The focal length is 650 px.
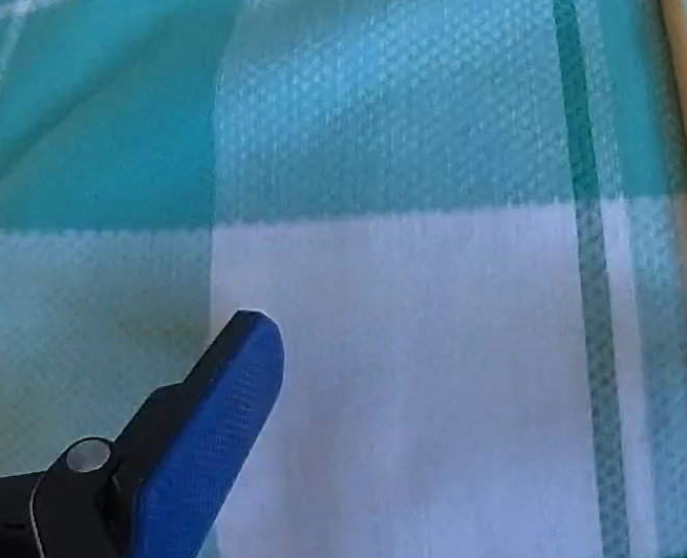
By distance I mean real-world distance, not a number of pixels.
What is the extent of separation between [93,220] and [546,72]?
11.1cm

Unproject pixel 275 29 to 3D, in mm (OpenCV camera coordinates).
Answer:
(-18, -57, 146)

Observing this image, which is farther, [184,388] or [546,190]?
[546,190]

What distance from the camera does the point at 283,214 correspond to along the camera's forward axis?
0.452ft

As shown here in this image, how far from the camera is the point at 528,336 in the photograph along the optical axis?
0.124 metres

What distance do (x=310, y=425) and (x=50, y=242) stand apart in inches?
2.97

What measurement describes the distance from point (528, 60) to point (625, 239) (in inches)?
1.81

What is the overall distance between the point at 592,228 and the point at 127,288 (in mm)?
102

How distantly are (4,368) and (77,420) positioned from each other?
0.025 m

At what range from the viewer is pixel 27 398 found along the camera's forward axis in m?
0.141

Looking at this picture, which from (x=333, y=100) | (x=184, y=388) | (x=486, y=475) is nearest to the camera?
(x=184, y=388)

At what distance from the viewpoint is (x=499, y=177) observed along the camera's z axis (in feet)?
0.427

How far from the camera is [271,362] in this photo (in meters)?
0.121

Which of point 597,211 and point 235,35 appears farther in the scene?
point 235,35

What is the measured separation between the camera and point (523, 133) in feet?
0.430

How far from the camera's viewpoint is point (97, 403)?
5.43 inches

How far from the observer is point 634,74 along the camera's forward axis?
0.129 metres

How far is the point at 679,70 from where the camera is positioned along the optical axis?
12.5 cm

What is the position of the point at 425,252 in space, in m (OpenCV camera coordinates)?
(0.017, -0.005, 0.130)

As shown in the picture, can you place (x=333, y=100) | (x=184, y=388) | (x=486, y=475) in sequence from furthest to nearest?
(x=333, y=100) → (x=486, y=475) → (x=184, y=388)

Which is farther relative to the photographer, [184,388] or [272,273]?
[272,273]

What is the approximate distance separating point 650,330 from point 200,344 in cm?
9.2

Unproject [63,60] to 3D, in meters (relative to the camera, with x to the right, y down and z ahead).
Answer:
(-0.079, -0.053, 0.158)
